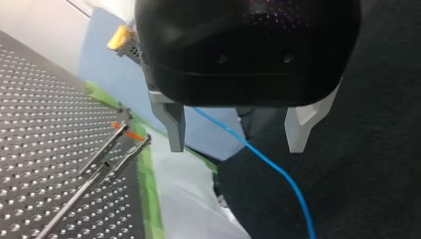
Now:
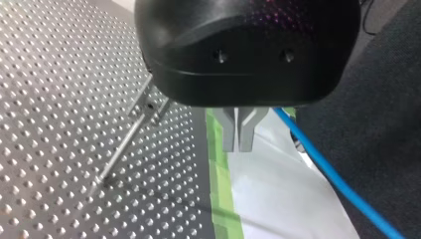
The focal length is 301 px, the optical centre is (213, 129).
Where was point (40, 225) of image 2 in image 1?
out of view
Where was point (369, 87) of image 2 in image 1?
[280, 147]
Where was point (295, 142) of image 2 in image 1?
[218, 197]
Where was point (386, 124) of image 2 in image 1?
[296, 180]
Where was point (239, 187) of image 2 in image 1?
out of view
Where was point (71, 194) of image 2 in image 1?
out of view
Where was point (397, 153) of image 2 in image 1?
[307, 206]
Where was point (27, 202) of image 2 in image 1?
out of view
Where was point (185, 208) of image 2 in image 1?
out of view
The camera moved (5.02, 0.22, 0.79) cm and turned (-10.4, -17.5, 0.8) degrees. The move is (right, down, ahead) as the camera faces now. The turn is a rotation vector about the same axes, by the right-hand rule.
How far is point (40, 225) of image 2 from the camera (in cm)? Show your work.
In image 1: out of view, so can't triangulate
Depth by eye ≈ 28.0 cm
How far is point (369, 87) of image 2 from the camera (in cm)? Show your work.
In image 1: (280, 147)
Lens distortion: small
Corrected for the turn = (280, 147) rotated by (10.4, 17.5, -0.8) degrees = (388, 89)
Parallax in x = 388 - 369 = 19 px
Pixels from centre = 388 - 213 = 175 px
Depth = (focal length * move right - pixels from centre * move ahead) / parallax = (301 * 5.02 - 175 * 0.79) / 19 = (1511.02 - 138.25) / 19 = 1372.77 / 19 = 72.3 cm
